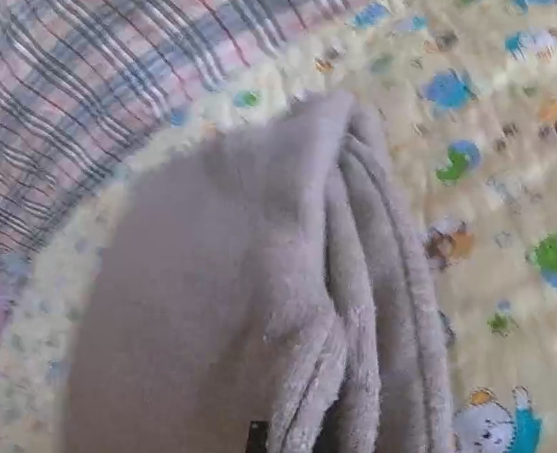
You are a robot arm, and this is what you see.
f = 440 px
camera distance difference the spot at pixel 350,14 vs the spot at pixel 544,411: 26.5 centimetres
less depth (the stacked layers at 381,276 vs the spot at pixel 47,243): The stacked layers at 381,276
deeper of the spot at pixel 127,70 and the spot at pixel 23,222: The spot at pixel 23,222
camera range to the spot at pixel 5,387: 53.0 centimetres
